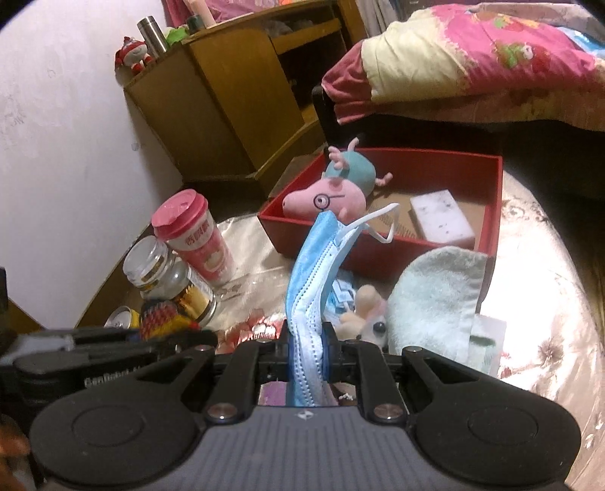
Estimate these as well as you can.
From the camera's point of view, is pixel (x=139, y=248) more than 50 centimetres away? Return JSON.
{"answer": false}
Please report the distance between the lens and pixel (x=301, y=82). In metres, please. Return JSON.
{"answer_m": 1.390}
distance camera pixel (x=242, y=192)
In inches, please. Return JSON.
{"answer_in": 39.0}
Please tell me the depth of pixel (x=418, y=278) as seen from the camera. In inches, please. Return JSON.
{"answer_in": 8.5}
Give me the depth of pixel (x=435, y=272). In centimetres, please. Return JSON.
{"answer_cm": 21.5}
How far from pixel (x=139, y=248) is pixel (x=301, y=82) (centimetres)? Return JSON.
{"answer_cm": 150.1}
